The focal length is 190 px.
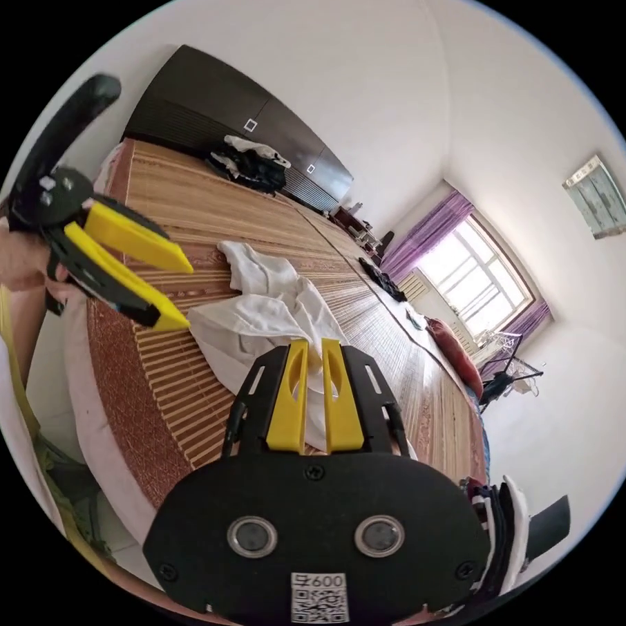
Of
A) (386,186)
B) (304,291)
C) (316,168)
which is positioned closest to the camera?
(304,291)

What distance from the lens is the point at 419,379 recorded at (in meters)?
0.68

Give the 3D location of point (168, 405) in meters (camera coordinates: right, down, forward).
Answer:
(-0.175, 0.110, 0.182)

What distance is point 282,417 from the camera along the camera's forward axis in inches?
2.63

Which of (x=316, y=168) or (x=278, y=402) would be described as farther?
(x=316, y=168)

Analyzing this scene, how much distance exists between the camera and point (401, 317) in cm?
119.3

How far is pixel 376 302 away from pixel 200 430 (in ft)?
3.20

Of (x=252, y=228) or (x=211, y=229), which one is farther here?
(x=252, y=228)

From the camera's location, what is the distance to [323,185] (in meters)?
1.92

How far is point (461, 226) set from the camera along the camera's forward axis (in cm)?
360.0

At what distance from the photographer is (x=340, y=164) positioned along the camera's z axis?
1.80 meters

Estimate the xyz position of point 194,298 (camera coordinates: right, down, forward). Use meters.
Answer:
(-0.209, -0.027, 0.308)

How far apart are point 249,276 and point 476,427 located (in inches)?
53.48

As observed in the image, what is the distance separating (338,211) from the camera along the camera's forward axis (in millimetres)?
2528

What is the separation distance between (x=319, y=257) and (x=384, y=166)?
8.186 feet

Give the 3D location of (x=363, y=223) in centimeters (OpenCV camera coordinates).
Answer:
(76.5, -136.2, 272.8)

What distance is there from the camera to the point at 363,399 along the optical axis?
73 millimetres

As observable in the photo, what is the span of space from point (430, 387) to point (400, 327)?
41.6 centimetres

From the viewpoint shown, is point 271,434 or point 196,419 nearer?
point 271,434

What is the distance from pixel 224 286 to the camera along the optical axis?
1.234 feet

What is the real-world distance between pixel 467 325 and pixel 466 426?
170.14 inches

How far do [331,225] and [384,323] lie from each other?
1.39 m

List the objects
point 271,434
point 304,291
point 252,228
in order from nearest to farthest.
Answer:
1. point 271,434
2. point 304,291
3. point 252,228
